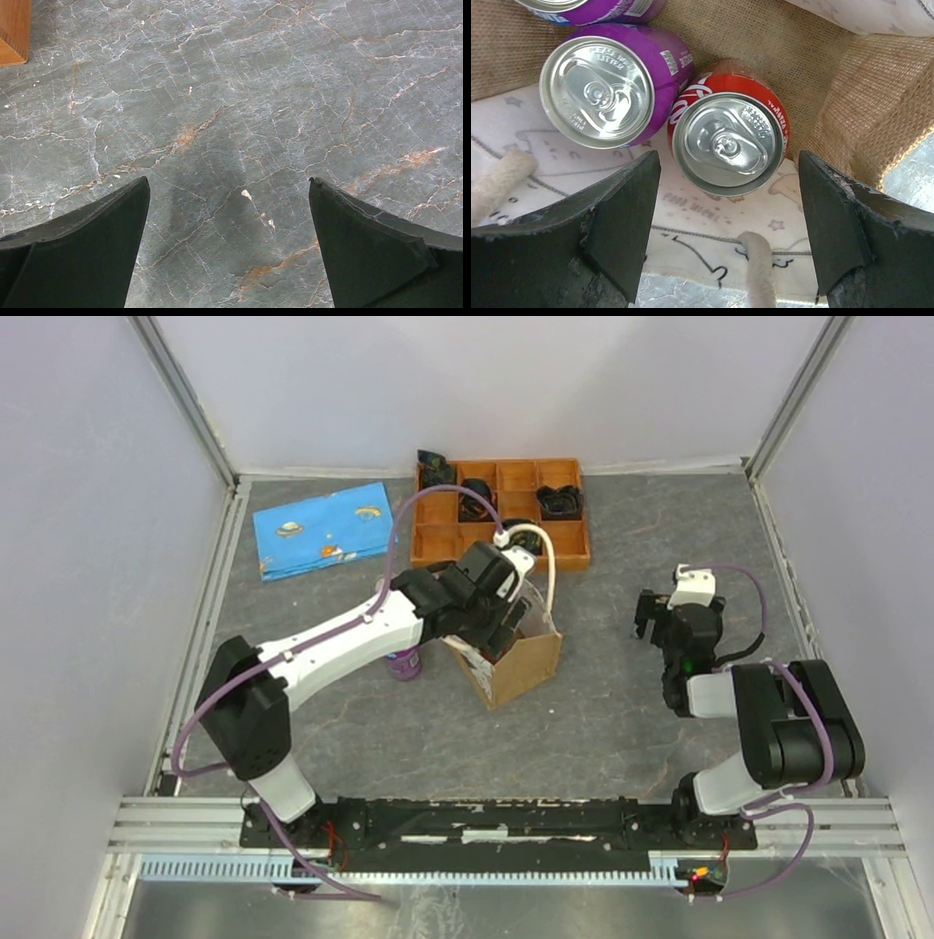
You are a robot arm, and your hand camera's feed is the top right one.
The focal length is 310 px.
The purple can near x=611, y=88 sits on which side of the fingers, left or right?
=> Left
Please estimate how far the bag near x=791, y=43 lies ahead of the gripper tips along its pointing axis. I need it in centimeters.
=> 12.0 cm
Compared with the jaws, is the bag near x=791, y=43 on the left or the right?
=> Right
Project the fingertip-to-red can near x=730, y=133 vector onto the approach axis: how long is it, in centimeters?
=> 0.8 cm
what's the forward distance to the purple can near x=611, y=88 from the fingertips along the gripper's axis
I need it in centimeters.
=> 2.0 cm
